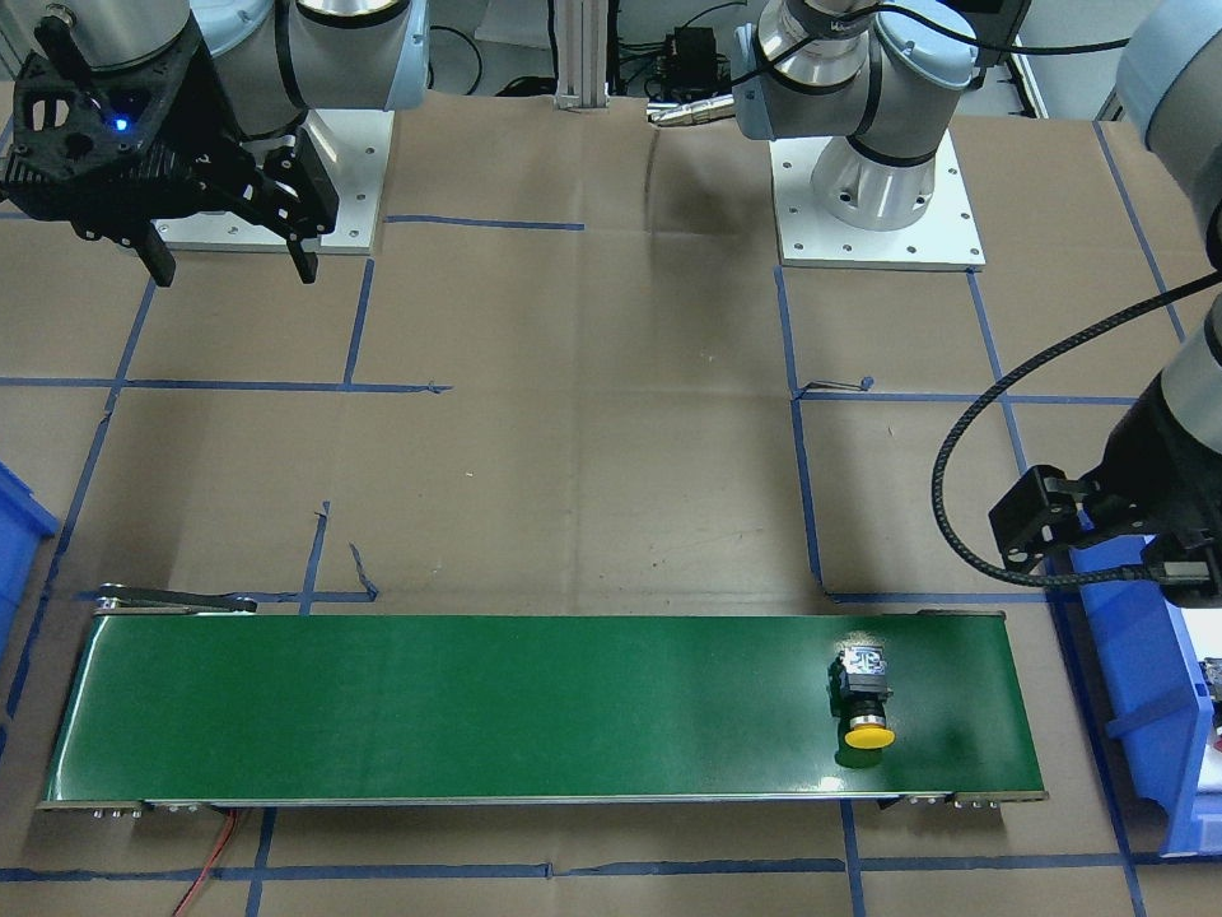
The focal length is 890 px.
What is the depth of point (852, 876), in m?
0.74
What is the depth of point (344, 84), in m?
0.93
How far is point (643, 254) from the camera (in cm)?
108.4
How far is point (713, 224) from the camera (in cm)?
109.9
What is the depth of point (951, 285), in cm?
108.3
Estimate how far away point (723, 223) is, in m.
1.10
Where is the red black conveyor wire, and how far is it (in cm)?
(231, 811), 72.1 cm
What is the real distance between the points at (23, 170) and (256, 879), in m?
0.57
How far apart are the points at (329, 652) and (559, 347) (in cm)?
42.1
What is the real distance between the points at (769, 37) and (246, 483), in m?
0.69
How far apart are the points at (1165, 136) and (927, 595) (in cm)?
54.4
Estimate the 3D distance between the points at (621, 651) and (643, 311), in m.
0.44
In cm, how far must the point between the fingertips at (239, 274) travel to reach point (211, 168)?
9.7
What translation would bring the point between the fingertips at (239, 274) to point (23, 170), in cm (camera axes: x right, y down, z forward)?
-1.7, -0.9, -17.7
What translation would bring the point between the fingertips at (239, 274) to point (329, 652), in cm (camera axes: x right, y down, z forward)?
-0.1, 28.2, 16.6
